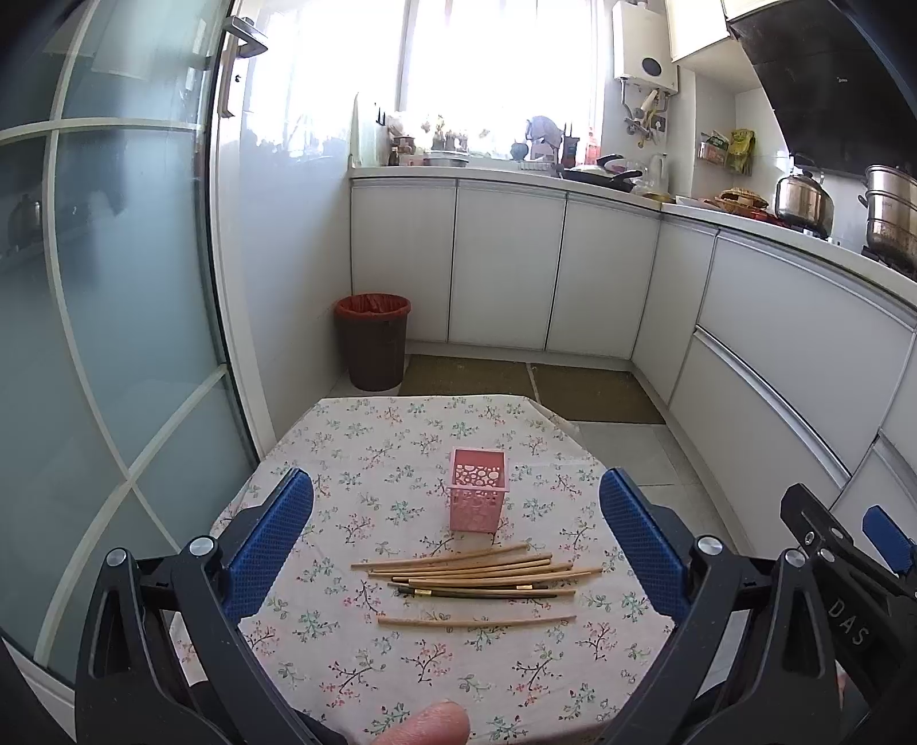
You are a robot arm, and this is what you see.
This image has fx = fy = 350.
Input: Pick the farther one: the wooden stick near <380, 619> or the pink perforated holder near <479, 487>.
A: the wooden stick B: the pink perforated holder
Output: B
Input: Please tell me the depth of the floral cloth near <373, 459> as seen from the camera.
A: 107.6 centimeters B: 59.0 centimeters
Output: B
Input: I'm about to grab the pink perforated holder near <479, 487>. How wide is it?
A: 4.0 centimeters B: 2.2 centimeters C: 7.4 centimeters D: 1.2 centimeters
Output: C
